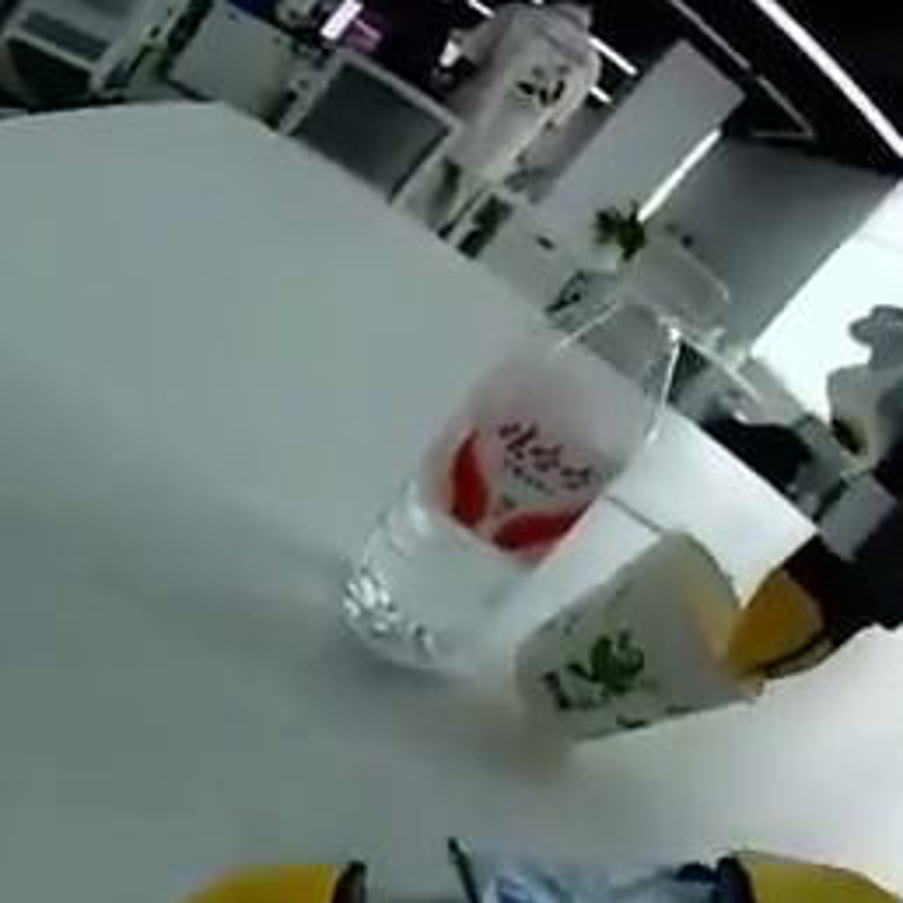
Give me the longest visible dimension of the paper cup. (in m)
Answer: My estimate is 0.09 m.
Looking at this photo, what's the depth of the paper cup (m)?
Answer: Looks like 0.28 m.
